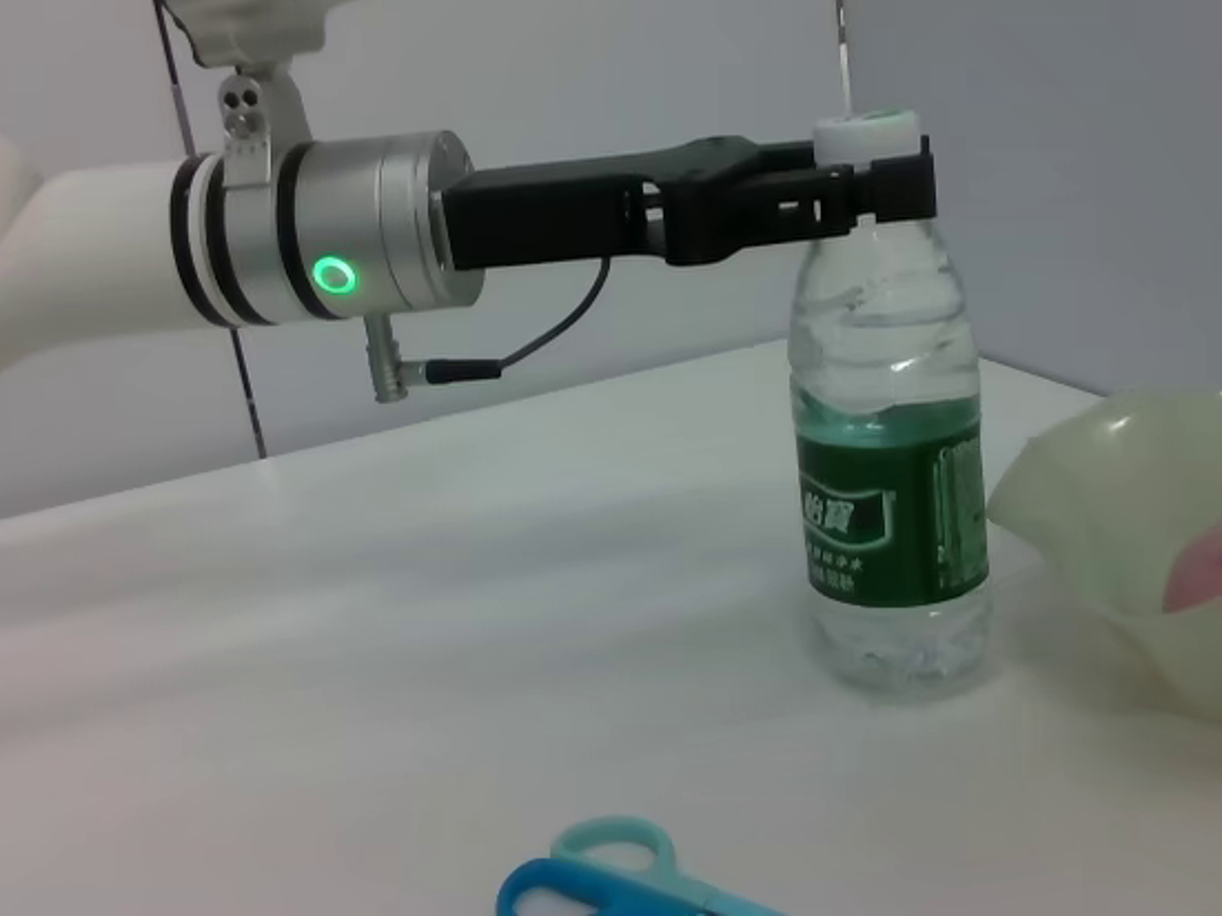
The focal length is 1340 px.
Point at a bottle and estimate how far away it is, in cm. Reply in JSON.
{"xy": [883, 351], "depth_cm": 39.3}
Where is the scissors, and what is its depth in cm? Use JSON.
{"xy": [582, 877], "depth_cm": 34.9}
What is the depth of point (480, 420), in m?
0.761
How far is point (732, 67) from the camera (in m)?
0.838
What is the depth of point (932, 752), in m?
0.387
